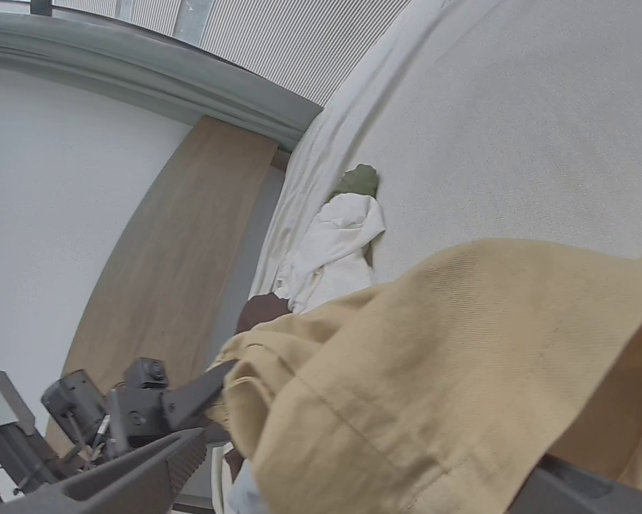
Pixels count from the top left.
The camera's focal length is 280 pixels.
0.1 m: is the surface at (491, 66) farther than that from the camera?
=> Yep
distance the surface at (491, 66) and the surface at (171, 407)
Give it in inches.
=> They're about 17.5 in apart.
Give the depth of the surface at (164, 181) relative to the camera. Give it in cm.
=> It's roughly 99.8 cm from the lens.
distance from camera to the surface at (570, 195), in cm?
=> Around 14.3 cm.
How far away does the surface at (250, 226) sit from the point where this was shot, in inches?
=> About 44.3 in.
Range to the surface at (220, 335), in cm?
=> It's roughly 85.5 cm from the lens.
